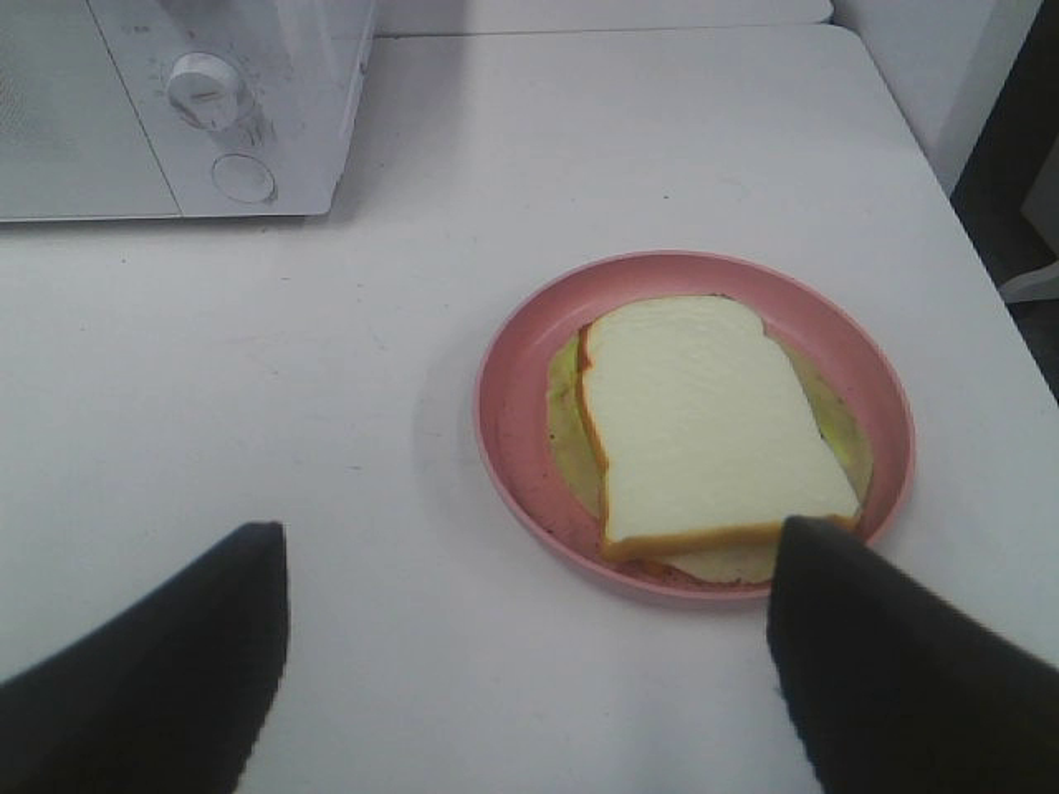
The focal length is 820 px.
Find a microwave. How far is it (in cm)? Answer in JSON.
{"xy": [149, 108], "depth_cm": 46.2}
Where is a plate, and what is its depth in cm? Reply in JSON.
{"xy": [796, 313], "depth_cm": 45.2}
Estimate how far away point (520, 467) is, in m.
0.412
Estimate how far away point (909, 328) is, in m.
0.472
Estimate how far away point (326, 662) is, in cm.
35.5
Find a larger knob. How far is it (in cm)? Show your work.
Pixel: (210, 98)
Edge pixels: (181, 113), (234, 68)
Apparent size = √((234 − 181)² + (113 − 68)²) = 70 px
Real size ≈ 3.7 cm
Depth = focal length × real size / apparent size = 820 × 3.7 / 70 = 43.3 cm
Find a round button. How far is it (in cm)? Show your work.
Pixel: (244, 177)
Edge pixels: (212, 178), (273, 178)
Apparent size = 273 − 212 = 61 px
Real size ≈ 3.6 cm
Depth = focal length × real size / apparent size = 820 × 3.6 / 61 = 48.4 cm
